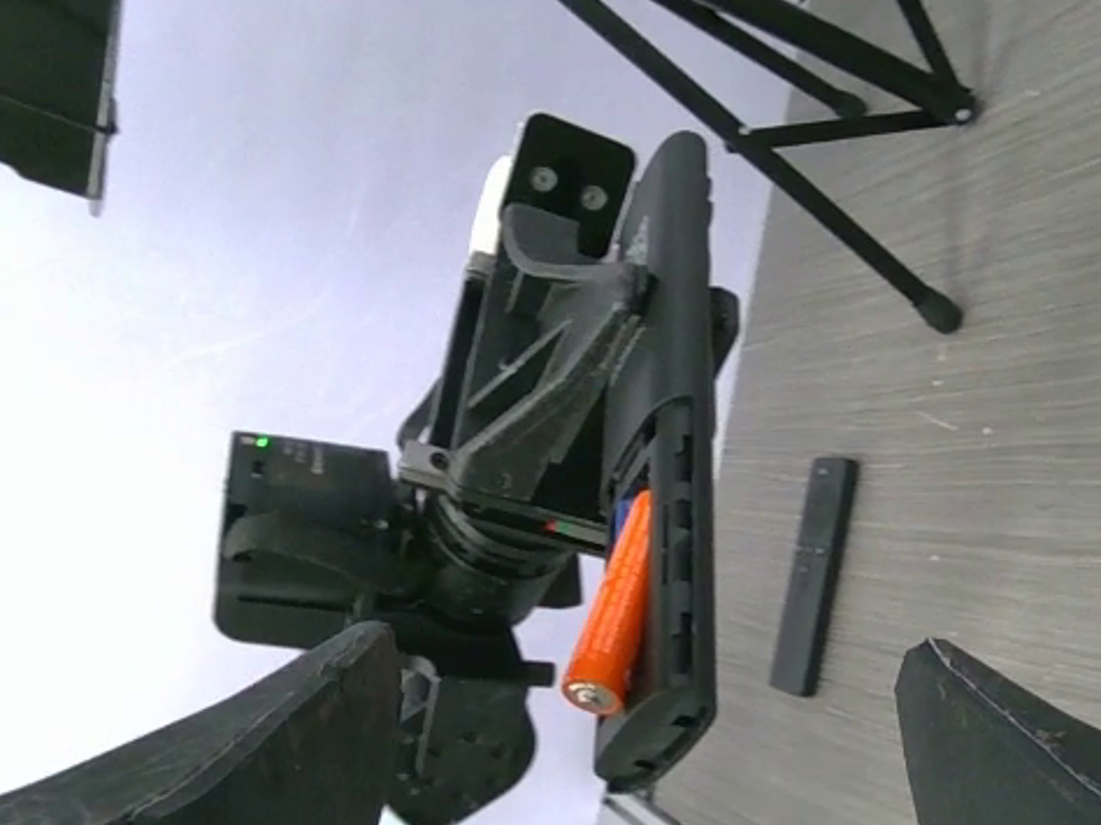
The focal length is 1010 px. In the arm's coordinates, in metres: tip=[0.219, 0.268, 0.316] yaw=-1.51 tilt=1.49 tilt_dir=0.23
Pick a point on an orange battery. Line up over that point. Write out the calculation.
Orange battery: pixel (619, 610)
Spot straight below the gripper: (676, 666)
Error right in the image ≈ -0.010 m
Error up in the image ≈ 0.013 m
Image right, in the arm's axes = (cos(yaw), sin(yaw)) = (cos(-1.51), sin(-1.51)) = (0.061, -0.998)
Image up, in the arm's axes = (-sin(yaw), cos(yaw)) = (0.998, 0.061)
Move = error right × image right + error up × image up = -0.010 × (0.061, -0.998) + 0.013 × (0.998, 0.061) = (0.012, 0.011) m
Goal = tip + move = (0.219, 0.268) + (0.012, 0.011) = (0.231, 0.279) m
Distance to move = √(0.012² + 0.011²) = 0.016 m
Already lined up (within 0.02 m)? 0.016 < 0.02, so yes
